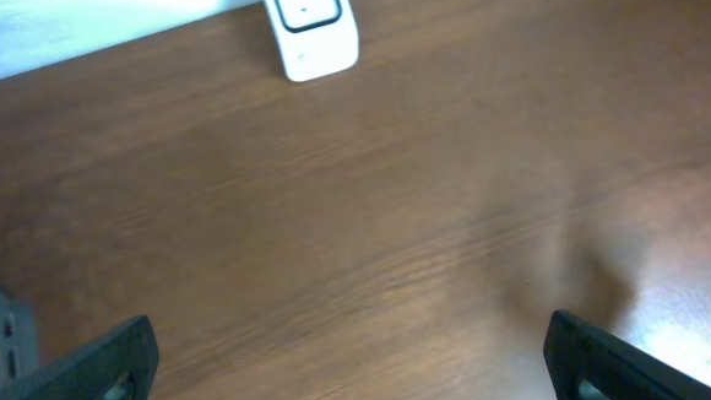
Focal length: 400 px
Pick the nearer of the spot at pixel column 527, row 374 and the spot at pixel column 473, row 128. The spot at pixel column 527, row 374.
What's the depth of the spot at pixel column 44, row 128 in this frame? 47.2 centimetres.
Quick one: depth of the spot at pixel column 634, row 306? 44.3 centimetres.
What's the depth of the spot at pixel column 155, row 271 in this frame? 43.1 centimetres.
What's the depth of the spot at pixel column 249, row 20 in this frame? 52.5 centimetres.
How far does the camera sit from the spot at pixel column 103, row 230? 44.1 centimetres.
